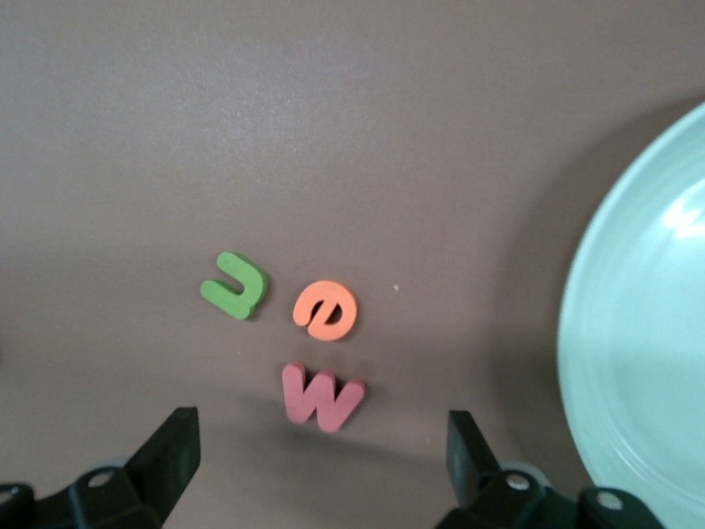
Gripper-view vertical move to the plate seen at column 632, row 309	up
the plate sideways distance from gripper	right 123 mm
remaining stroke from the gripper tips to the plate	10 mm
